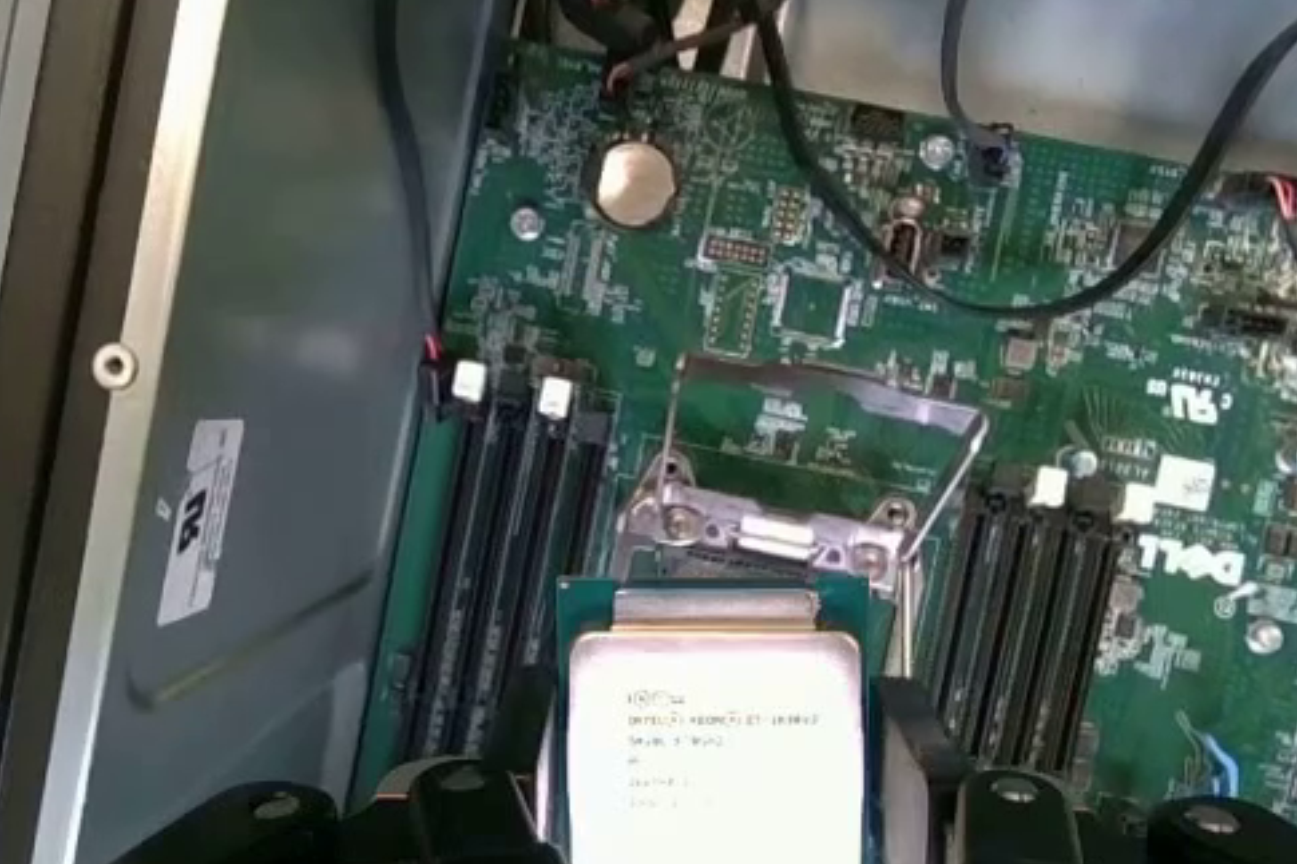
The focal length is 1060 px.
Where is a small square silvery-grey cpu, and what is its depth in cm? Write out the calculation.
Location: (715, 766)
Edges: (568, 774), (865, 778)
Apparent size = √((865 - 568)² + (778 - 774)²) = 297 px
Actual size ≈ 3.9 cm
Distance from the camera = focal length · actual size / apparent size = 1060 · 3.9 / 297 = 13.9 cm
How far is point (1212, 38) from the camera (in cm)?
26.4
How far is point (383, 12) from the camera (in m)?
0.180
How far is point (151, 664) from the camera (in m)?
0.149
